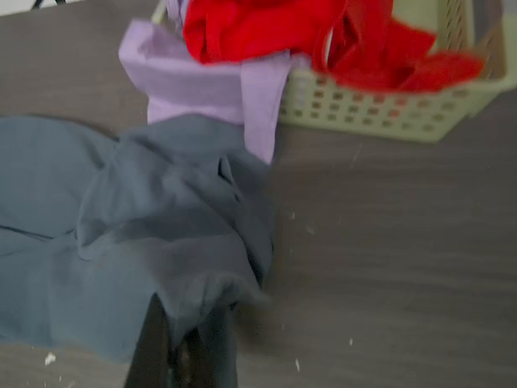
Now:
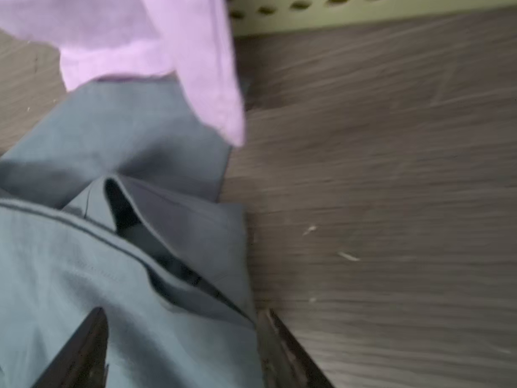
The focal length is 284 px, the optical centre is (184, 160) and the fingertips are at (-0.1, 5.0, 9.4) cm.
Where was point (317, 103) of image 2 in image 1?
[298, 157]
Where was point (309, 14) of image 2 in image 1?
[300, 118]
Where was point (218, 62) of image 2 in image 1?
[269, 124]
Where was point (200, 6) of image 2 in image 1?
[269, 102]
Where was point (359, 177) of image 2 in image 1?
[317, 194]
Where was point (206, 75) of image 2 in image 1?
[261, 127]
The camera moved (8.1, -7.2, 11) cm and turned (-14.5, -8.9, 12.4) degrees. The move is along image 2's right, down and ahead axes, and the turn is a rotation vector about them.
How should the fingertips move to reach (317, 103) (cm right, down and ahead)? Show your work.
In image 1: (298, 157)
Lens distortion: small
With the camera's turn undone = (298, 157) rotated by (14.5, 8.9, -12.4) degrees = (348, 47)
Shift in y = 47 - 103 = -56 px
Pixels from centre = 47 - 160 = -113 px
Depth = (focal length * move down - pixels from centre * move ahead) / shift = (284 * (-7.2) - (-113) * 11) / (-56) = (-2044.8 - (-1243)) / (-56) = -801.8 / (-56) = 14.3 cm
Right of the camera ~ 6.7 cm
Down from the camera ~ -2.7 cm
From the fingertips = (right, down, depth) - fingertips = (6.7, -2.7, 14.3) - (-0.1, 5.0, 9.4) = (6.8, -7.7, 4.9) cm
Is that point where the fingertips would close? no
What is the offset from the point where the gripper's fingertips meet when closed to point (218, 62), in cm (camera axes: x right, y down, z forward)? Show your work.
In image 1: (269, 124)
Lens distortion: small
With the camera's turn undone = (269, 124) rotated by (14.5, 8.9, -12.4) degrees = (309, 17)
Shift in x = 309 - 218 = 91 px
Pixels from centre = 309 - 184 = 125 px
Depth = (focal length * move right - pixels from centre * move ahead) / shift = (284 * 8.1 - 125 * 11) / 91 = (2300.4 - 1375) / 91 = 925.4 / 91 = 10.2 cm
Right of the camera ~ 1.2 cm
Down from the camera ~ -3.3 cm
From the fingertips = (right, down, depth) - fingertips = (1.2, -3.3, 10.2) - (-0.1, 5.0, 9.4) = (1.3, -8.3, 0.8) cm
Is that point where the fingertips would close? no
